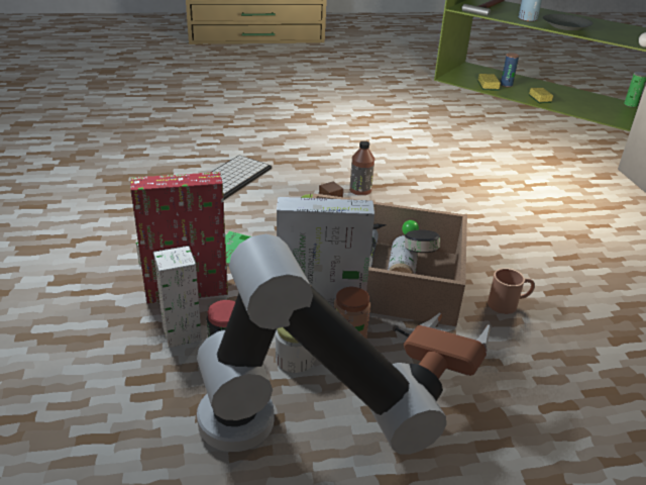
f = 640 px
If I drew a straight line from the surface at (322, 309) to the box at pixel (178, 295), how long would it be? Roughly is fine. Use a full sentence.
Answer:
The Euclidean distance from the surface at (322, 309) to the box at pixel (178, 295) measures 0.4 m.
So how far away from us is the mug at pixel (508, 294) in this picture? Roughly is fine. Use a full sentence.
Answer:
From where the picture was taken, the mug at pixel (508, 294) is about 1.5 m away.
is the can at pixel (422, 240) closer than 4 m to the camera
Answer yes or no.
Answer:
Yes.
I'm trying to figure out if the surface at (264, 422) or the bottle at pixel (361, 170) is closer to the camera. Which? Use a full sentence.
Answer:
When the surface at (264, 422) and the bottle at pixel (361, 170) are compared by distance to the camera, the closer is the surface at (264, 422).
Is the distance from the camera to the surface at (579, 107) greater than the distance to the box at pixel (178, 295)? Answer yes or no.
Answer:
Yes.
